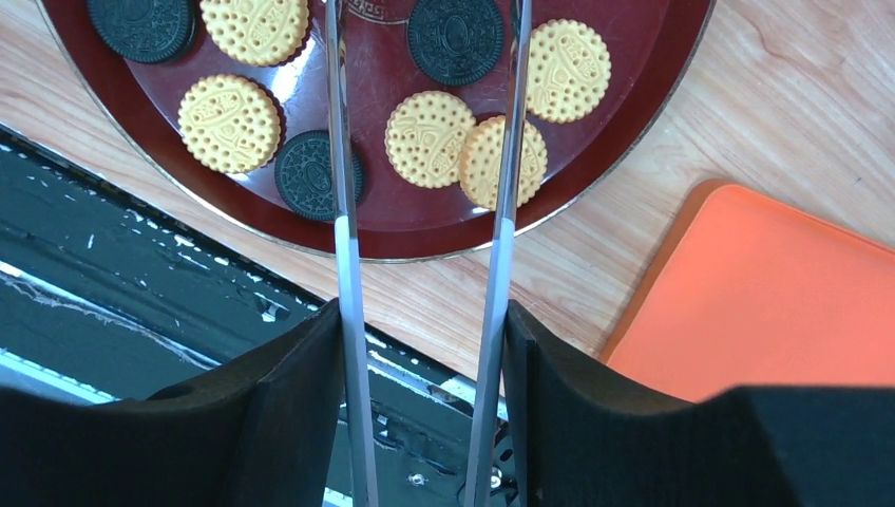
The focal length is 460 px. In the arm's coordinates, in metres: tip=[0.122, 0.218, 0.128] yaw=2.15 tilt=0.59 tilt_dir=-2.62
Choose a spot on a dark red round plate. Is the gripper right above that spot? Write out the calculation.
Dark red round plate: pixel (418, 222)
Where the gripper would land: (426, 235)
Offset right in the image ≈ -0.004 m
Offset up in the image ≈ 0.005 m
Image right, in the arm's axes = (cos(yaw), sin(yaw)) = (cos(2.15), sin(2.15)) = (-0.547, 0.837)
Image up, in the arm's axes = (-sin(yaw), cos(yaw)) = (-0.837, -0.547)
Move = offset right × image right + offset up × image up = -0.004 × (-0.547, 0.837) + 0.005 × (-0.837, -0.547) = (-0.002, -0.006) m
Goal = tip + move = (0.122, 0.218) + (-0.002, -0.006) = (0.120, 0.212) m
Length of the move = √((-0.002)² + (-0.006)²) = 0.006 m
Lined up (within 0.02 m)? 0.006 < 0.02, so yes
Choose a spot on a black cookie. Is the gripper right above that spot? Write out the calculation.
Black cookie: pixel (455, 26)
Where the gripper would land: (426, 235)
Offset right in the image ≈ 0.014 m
Offset up in the image ≈ 0.102 m
Image right, in the arm's axes = (cos(yaw), sin(yaw)) = (cos(2.15), sin(2.15)) = (-0.547, 0.837)
Image up, in the arm's axes = (-sin(yaw), cos(yaw)) = (-0.837, -0.547)
Move = offset right × image right + offset up × image up = 0.014 × (-0.547, 0.837) + 0.102 × (-0.837, -0.547) = (-0.093, -0.044) m
Goal = tip + move = (0.122, 0.218) + (-0.093, -0.044) = (0.029, 0.174) m
Length of the move = √((-0.093)² + (-0.044)²) = 0.103 m
Lined up (within 0.02 m)? 0.103 ≥ 0.02, so no
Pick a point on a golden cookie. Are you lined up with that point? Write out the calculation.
Golden cookie: pixel (228, 115)
Where the gripper would land: (426, 235)
Offset right in the image ≈ -0.096 m
Offset up in the image ≈ 0.062 m
Image right, in the arm's axes = (cos(yaw), sin(yaw)) = (cos(2.15), sin(2.15)) = (-0.547, 0.837)
Image up, in the arm's axes = (-sin(yaw), cos(yaw)) = (-0.837, -0.547)
Move = offset right × image right + offset up × image up = -0.096 × (-0.547, 0.837) + 0.062 × (-0.837, -0.547) = (0.001, -0.114) m
Goal = tip + move = (0.122, 0.218) + (0.001, -0.114) = (0.123, 0.104) m
Length of the move = √(0.001² + (-0.114)²) = 0.114 m
Lined up (within 0.02 m)? 0.114 ≥ 0.02, so no
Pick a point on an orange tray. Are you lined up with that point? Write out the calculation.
Orange tray: pixel (759, 308)
Where the gripper would land: (426, 235)
Offset right in the image ≈ 0.210 m
Offset up in the image ≈ -0.054 m
Image right, in the arm's axes = (cos(yaw), sin(yaw)) = (cos(2.15), sin(2.15)) = (-0.547, 0.837)
Image up, in the arm's axes = (-sin(yaw), cos(yaw)) = (-0.837, -0.547)
Move = offset right × image right + offset up × image up = 0.210 × (-0.547, 0.837) + (-0.054) × (-0.837, -0.547) = (-0.070, 0.205) m
Goal = tip + move = (0.122, 0.218) + (-0.070, 0.205) = (0.052, 0.423) m
Length of the move = √((-0.070)² + 0.205²) = 0.217 m
Lined up (within 0.02 m)? 0.217 ≥ 0.02, so no
